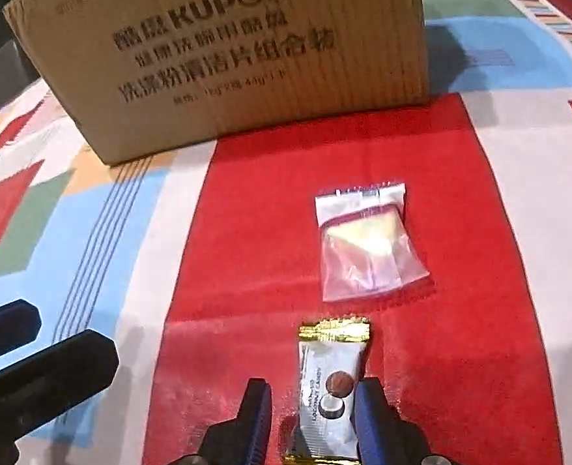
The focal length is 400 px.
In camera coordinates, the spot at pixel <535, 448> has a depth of 3.9 inches.
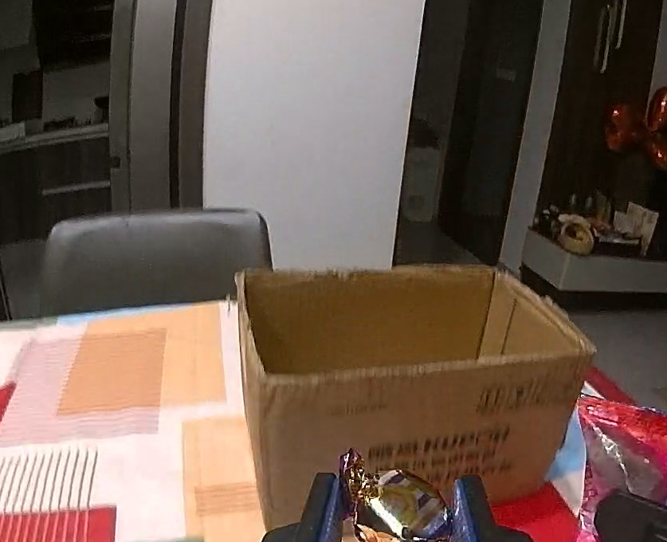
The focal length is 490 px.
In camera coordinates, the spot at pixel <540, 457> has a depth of 13.1 inches.
